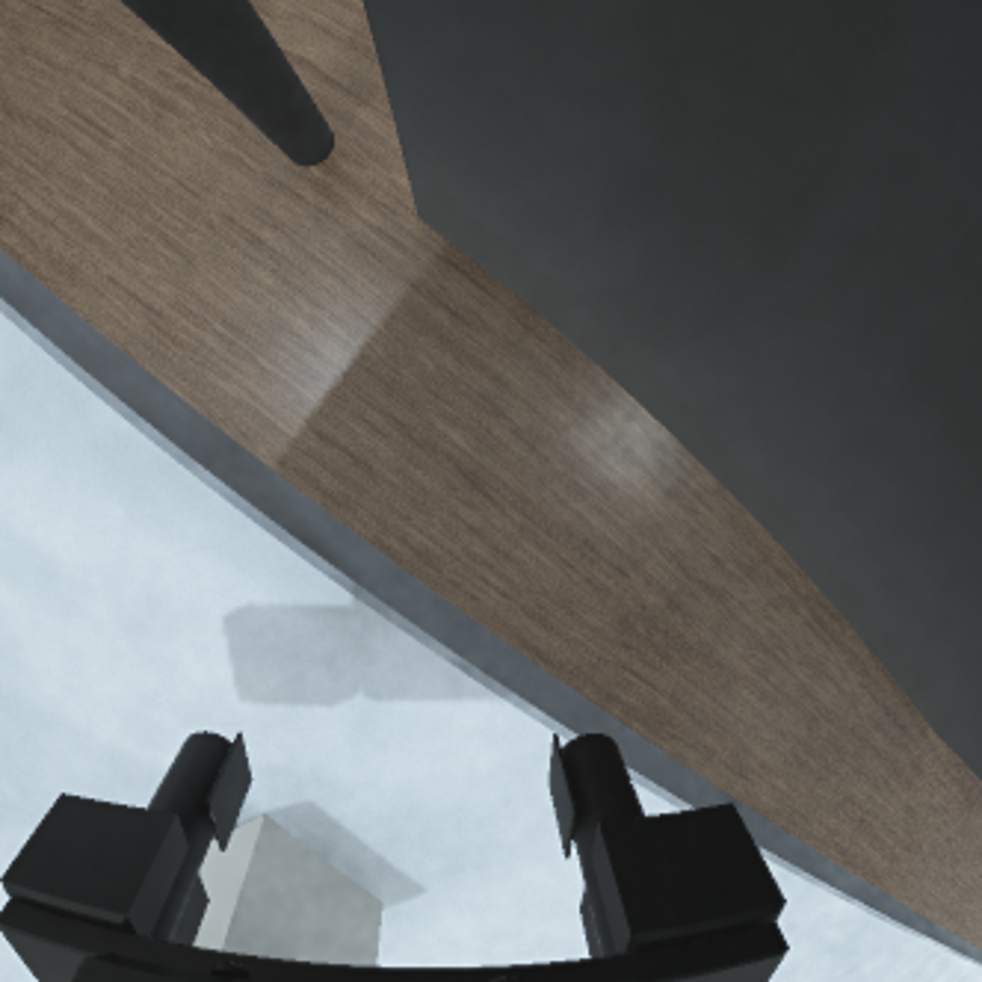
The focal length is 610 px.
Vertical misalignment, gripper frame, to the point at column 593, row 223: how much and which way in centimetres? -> Up by 16.2 cm
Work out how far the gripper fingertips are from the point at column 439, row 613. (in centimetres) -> 4.4 cm
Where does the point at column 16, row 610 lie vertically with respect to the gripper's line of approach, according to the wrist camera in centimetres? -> Up by 1.8 cm
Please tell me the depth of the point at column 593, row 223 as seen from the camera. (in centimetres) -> 36.0 cm
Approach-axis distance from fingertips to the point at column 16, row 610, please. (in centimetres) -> 2.4 cm
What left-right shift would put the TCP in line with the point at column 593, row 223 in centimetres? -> Right by 10.9 cm
